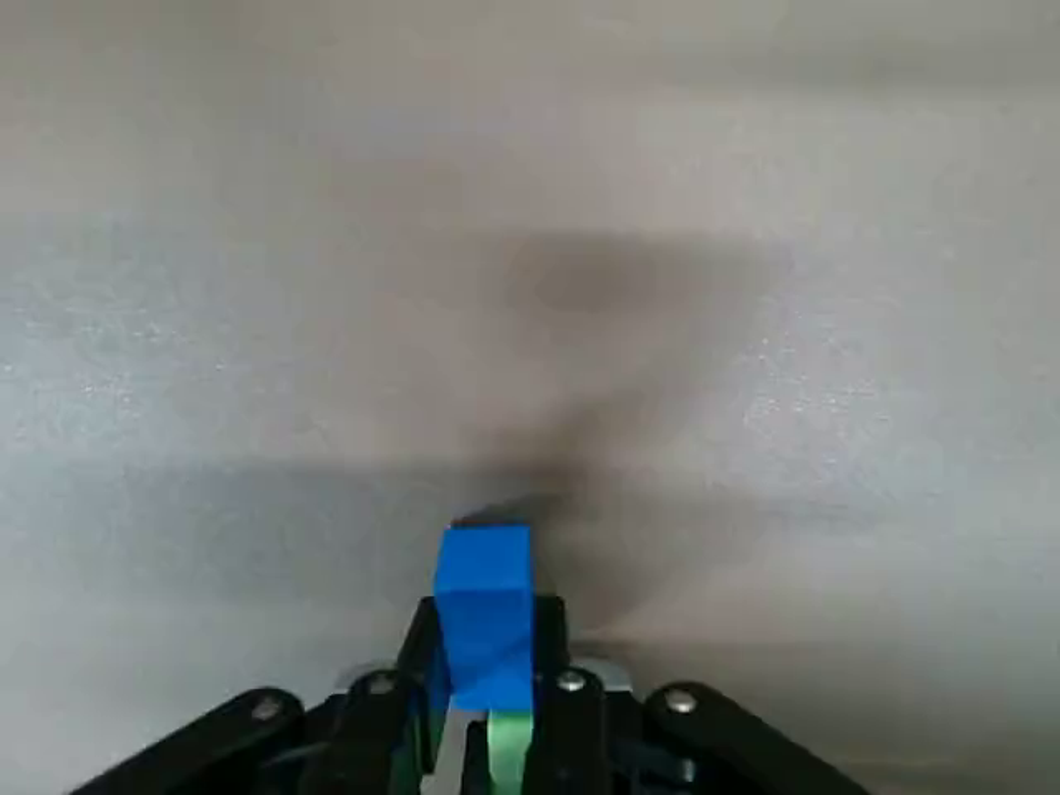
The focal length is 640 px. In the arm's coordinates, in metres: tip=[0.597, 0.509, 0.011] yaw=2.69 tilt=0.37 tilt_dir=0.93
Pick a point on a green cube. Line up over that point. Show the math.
Green cube: pixel (505, 746)
Spot straight below the gripper: (497, 624)
Error right in the image: about 0.004 m
Error up in the image: about -0.011 m
Image right, in the arm's axes = (cos(yaw), sin(yaw)) = (cos(2.69), sin(2.69)) = (-0.900, 0.436)
Image up, in the arm's axes = (-sin(yaw), cos(yaw)) = (-0.436, -0.900)
Move = error right * image right + error up * image up = 0.004 * (-0.900, 0.436) + (-0.011) * (-0.436, -0.900) = (0.001, 0.012) m
Target = tip + move = (0.597, 0.509) + (0.001, 0.012) = (0.598, 0.521) m
Length of the move = sqrt(0.001^2 + 0.012^2) = 0.012 m
Lined up to begin with (within 0.02 m)? 0.012 < 0.02, so yes
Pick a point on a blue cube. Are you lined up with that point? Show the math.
Blue cube: pixel (486, 605)
Spot straight below the gripper: (497, 624)
Error right in the image: about 0.001 m
Error up in the image: about 0.027 m
Image right, in the arm's axes = (cos(yaw), sin(yaw)) = (cos(2.69), sin(2.69)) = (-0.900, 0.436)
Image up, in the arm's axes = (-sin(yaw), cos(yaw)) = (-0.436, -0.900)
Move = error right * image right + error up * image up = 0.001 * (-0.900, 0.436) + 0.027 * (-0.436, -0.900) = (-0.013, -0.024) m
Target = tip + move = (0.597, 0.509) + (-0.013, -0.024) = (0.584, 0.485) m
Length of the move = sqrt((-0.013)^2 + (-0.024)^2) = 0.027 m
Lined up (within 0.02 m)? 0.027 >= 0.02, so no
